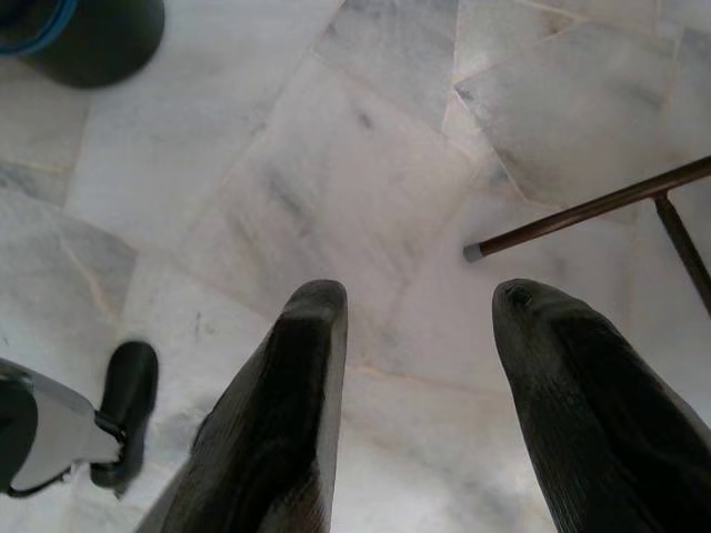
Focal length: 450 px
Comparing how far the spot at (x=562, y=365) and the spot at (x=503, y=332) are from the camera, the nearer is the spot at (x=562, y=365).
The camera sees the spot at (x=149, y=99) at a depth of 672 millimetres.
Between the spot at (x=580, y=272) and the spot at (x=540, y=233), the one that lies farther from the camera is the spot at (x=580, y=272).
The real-world distance between the spot at (x=503, y=332) and the spot at (x=629, y=315) is approximately 696 millimetres.
Relative to the camera, the spot at (x=416, y=470) sits at a depth of 646 millimetres.
